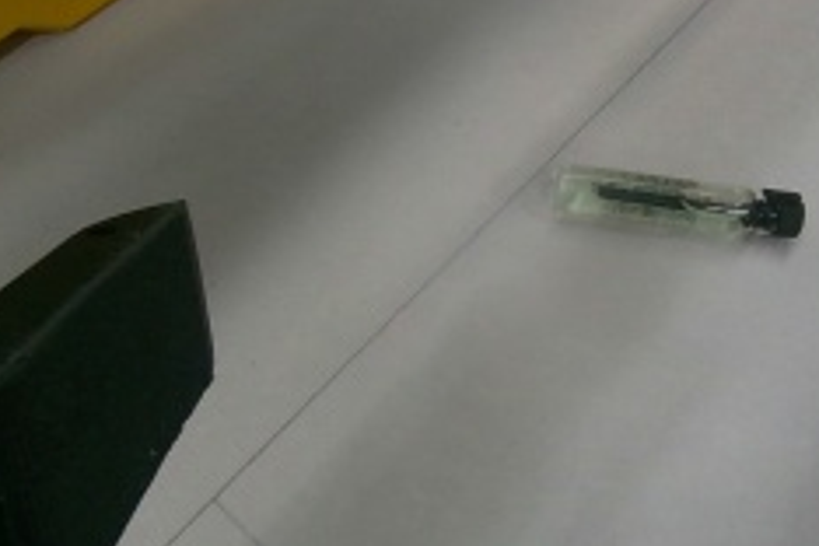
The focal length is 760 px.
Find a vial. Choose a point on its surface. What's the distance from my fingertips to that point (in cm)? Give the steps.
Where the fingertips would meet: at (527, 272), depth: about 10.8 cm
Vial: at (726, 211), depth: about 16.0 cm
Forward = object depth - fingertip depth = 16.0 - 10.8 = 5.2 cm
Right of the fingertips: about 4.4 cm
Down from the fingertips: about -1.5 cm
Distance = sqrt(forward^2 + right^2 + down^2) = sqrt(5.2^2 + 4.4^2 + (-1.5)^2) = 7.0 cm
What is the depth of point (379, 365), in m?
0.149
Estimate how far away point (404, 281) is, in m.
0.156
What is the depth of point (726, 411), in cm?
14.8
